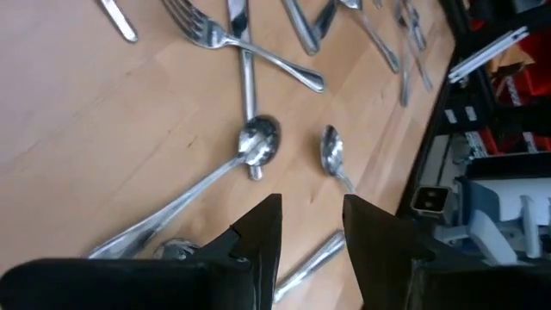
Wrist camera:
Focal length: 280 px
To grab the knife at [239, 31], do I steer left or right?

left

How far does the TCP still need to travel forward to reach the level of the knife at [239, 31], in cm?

16.6

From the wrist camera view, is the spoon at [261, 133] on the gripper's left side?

Yes.

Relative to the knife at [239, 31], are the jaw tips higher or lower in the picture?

Lower.

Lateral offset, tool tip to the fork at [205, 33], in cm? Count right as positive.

-6.8

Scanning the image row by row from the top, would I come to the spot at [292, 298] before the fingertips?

No.

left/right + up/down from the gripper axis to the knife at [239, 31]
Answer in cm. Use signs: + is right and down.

-4.4, -7.6

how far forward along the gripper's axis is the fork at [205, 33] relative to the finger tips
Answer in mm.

143

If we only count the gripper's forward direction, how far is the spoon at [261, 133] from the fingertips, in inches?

5.4

